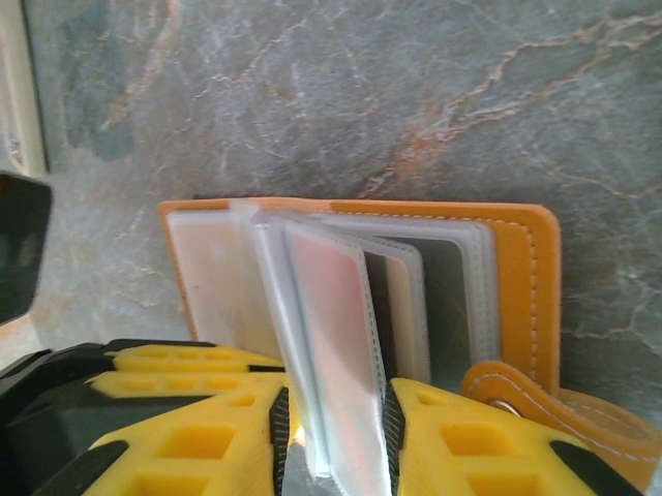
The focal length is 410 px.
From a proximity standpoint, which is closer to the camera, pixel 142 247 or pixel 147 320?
pixel 142 247

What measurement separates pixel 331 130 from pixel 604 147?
67 mm

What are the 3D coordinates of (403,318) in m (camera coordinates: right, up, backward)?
(0.017, -0.018, -0.098)

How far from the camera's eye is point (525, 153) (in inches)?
3.30

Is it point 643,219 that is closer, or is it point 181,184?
point 643,219

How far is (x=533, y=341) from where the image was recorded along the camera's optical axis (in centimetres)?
8.8

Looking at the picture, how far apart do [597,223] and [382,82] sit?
58 mm

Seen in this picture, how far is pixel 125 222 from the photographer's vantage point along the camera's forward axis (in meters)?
0.226

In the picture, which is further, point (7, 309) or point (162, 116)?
point (162, 116)

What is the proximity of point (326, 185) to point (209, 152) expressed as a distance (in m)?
0.060

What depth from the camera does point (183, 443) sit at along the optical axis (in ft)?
0.228

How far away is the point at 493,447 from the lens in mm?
68

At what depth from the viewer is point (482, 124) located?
0.288 ft

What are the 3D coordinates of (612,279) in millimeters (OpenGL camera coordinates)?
(55, -7, -80)

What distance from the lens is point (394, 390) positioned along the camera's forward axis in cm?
8.3

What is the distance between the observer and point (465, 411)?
0.237 feet

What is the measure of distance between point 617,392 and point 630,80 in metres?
0.063

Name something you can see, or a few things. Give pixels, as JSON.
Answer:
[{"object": "upright pocket", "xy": [364, 346]}, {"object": "reddish credit card", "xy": [326, 300]}]
